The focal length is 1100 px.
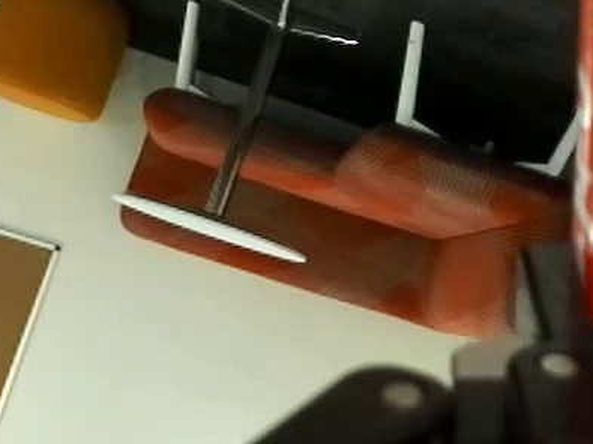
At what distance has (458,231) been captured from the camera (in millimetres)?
4761

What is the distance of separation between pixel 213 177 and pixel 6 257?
0.941 metres

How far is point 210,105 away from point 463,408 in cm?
472.8

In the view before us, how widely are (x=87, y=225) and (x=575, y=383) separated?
490.3 centimetres

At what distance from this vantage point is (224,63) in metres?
5.049

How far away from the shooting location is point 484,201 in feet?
14.664

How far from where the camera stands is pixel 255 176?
4997mm

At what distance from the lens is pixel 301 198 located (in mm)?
5178

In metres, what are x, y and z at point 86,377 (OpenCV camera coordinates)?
(-0.897, 0.672, 4.927)

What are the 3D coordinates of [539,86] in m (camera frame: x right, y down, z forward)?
(0.904, -0.505, 4.007)

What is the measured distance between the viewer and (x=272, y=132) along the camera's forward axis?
4946mm

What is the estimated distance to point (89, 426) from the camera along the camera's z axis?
4.924 m

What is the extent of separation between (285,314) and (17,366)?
1.172m

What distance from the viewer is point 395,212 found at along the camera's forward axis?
474.0 cm

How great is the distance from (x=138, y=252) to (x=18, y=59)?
98.5cm

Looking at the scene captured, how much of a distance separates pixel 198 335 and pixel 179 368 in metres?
0.167

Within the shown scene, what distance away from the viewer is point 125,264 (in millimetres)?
4966

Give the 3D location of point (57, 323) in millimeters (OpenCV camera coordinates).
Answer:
(-1014, 435, 4909)
